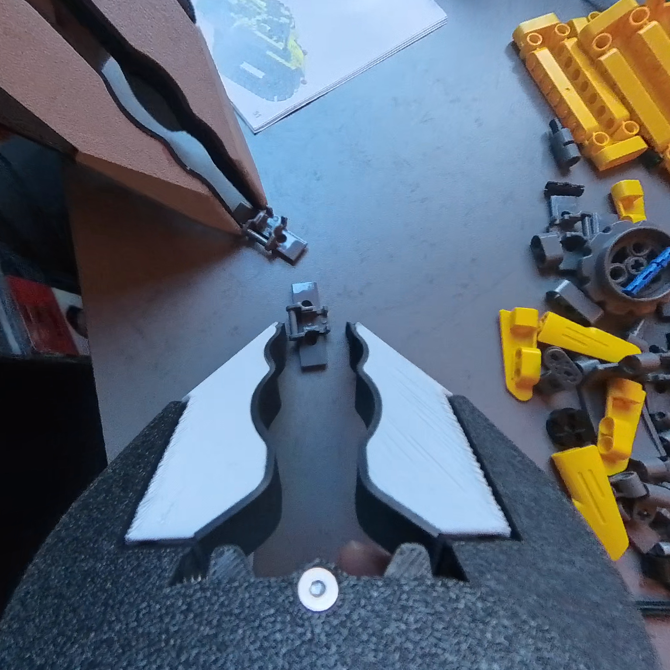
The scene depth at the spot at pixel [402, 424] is 9 cm.
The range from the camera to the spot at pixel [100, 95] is 12 cm.
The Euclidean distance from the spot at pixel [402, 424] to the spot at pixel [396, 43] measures 21 cm.
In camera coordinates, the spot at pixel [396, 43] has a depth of 20 cm.
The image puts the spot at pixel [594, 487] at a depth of 13 cm.
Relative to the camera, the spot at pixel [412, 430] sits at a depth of 8 cm.
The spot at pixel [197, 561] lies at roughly 6 cm from the camera.
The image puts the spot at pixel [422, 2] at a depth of 21 cm.
